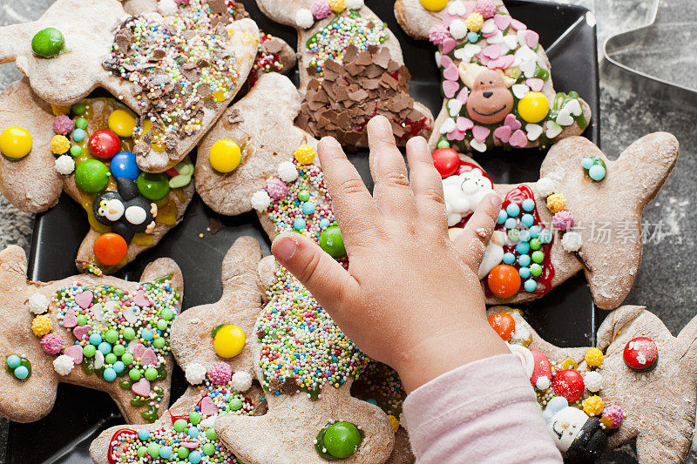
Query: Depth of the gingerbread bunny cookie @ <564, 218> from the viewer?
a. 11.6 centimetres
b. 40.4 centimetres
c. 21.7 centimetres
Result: b.
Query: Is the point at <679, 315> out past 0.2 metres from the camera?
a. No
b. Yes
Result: b.
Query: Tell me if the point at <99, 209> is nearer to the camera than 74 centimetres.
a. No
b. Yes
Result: b.
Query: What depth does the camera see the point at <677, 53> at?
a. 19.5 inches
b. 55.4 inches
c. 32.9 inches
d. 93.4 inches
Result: a.
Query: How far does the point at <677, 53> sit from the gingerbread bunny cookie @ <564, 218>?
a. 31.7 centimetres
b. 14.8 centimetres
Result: b.
